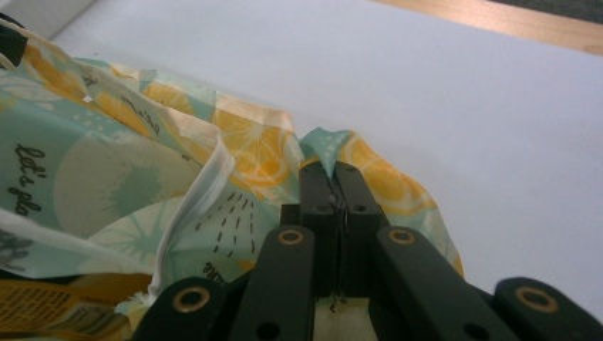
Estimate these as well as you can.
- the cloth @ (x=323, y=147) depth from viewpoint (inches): 5.2
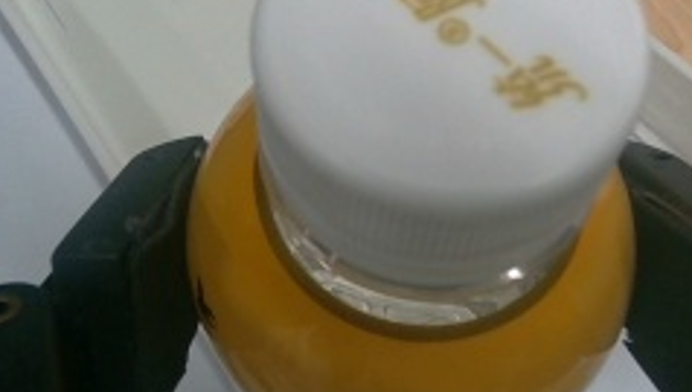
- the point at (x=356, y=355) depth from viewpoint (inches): 2.9
